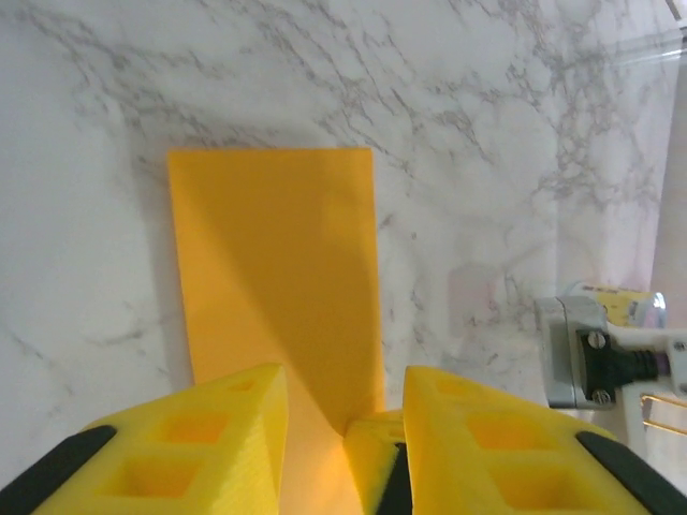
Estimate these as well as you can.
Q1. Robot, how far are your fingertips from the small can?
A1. The fingertips are 33.1 cm from the small can.

